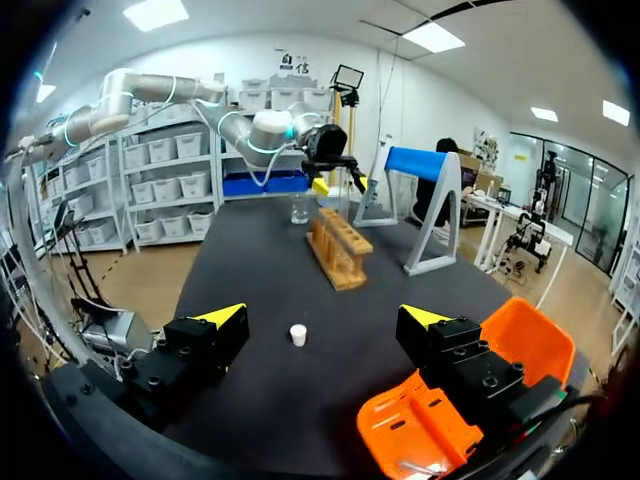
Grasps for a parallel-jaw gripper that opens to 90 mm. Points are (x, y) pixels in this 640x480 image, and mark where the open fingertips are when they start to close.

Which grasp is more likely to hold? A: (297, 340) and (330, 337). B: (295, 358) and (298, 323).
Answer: B

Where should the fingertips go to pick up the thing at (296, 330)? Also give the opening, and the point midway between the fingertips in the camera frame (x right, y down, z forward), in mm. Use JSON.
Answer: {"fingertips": [[284, 340], [313, 338]], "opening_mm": 41, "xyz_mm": [-36, 149, 268]}

